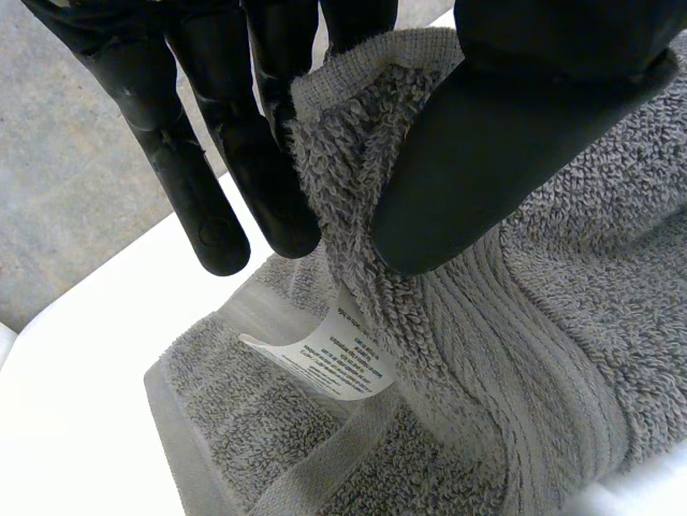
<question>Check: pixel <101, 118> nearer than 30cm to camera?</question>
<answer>No.</answer>
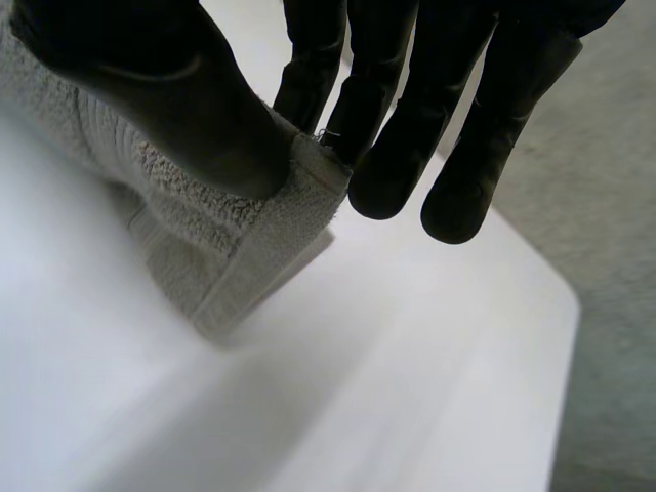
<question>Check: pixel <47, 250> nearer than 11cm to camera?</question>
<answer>No.</answer>
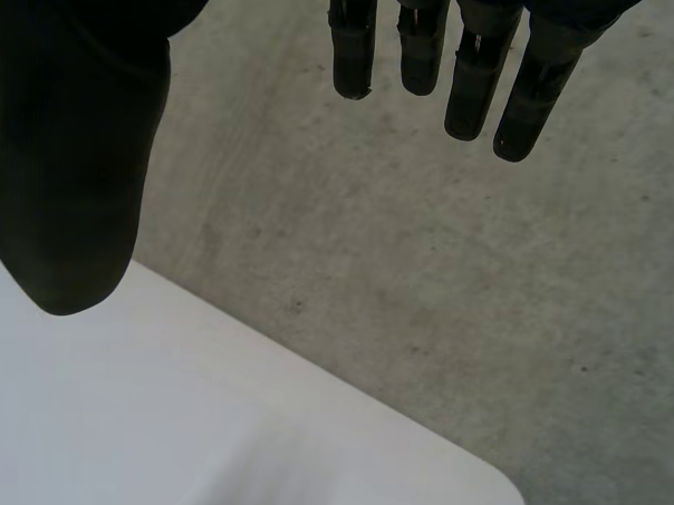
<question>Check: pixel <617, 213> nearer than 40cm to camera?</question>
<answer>No.</answer>
